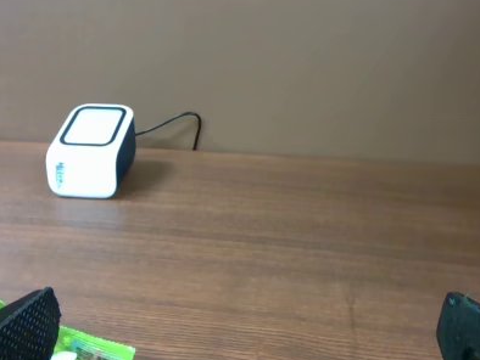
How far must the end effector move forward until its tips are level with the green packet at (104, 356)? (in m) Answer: 0.121 m.
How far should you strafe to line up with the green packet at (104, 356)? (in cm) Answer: Left by 10.1 cm.
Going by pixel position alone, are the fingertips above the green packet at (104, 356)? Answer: Yes.
